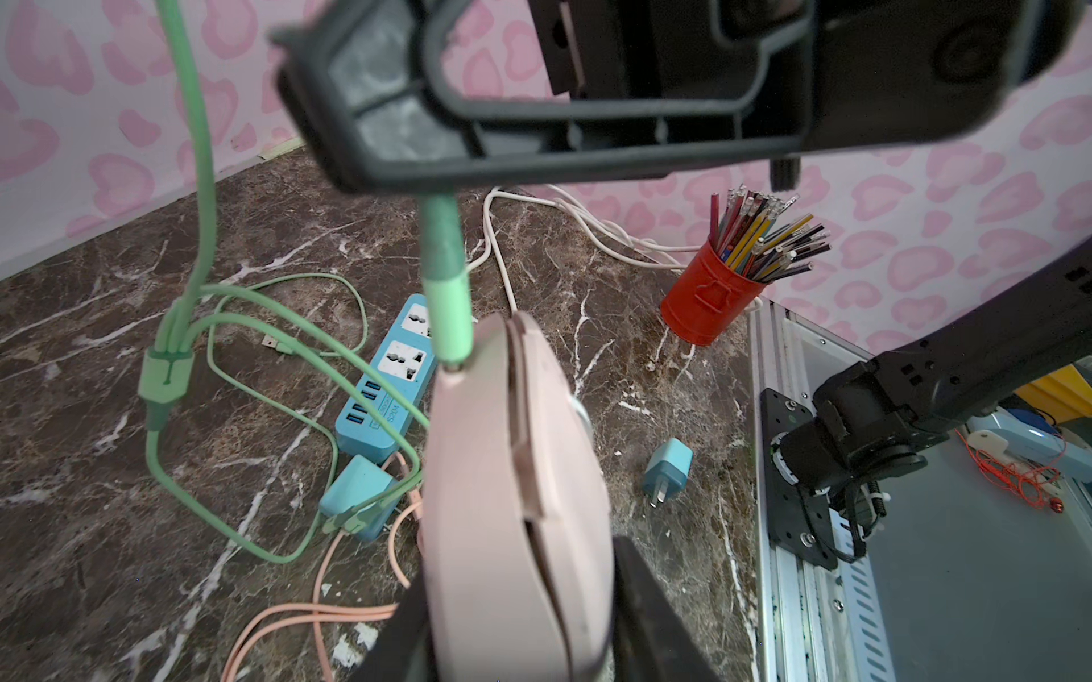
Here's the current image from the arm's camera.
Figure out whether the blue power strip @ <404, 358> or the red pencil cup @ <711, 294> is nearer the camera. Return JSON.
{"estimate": "blue power strip"}
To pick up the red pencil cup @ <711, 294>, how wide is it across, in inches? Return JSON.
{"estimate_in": 3.3}
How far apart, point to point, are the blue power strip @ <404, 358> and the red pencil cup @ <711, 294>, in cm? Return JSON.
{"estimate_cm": 37.6}
